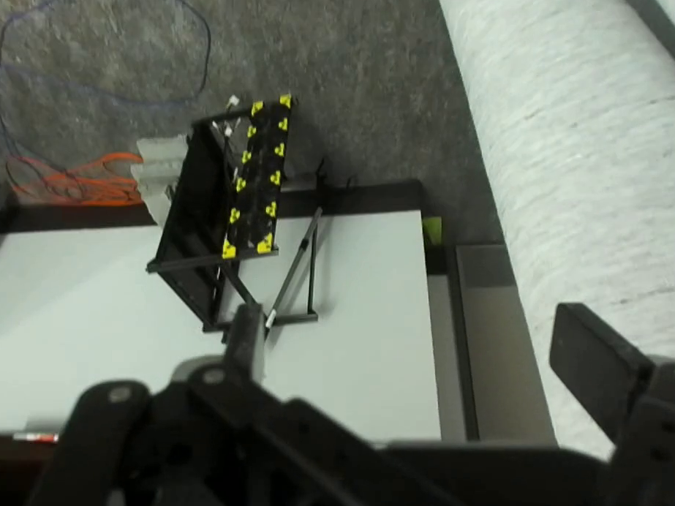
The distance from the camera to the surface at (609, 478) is 0.3 feet.
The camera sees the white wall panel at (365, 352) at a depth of 5.7 feet.
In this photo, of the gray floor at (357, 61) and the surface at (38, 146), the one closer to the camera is the gray floor at (357, 61).
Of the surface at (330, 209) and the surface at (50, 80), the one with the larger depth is the surface at (330, 209).
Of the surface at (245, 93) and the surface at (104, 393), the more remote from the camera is the surface at (245, 93).
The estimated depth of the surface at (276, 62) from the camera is 5.2 feet.
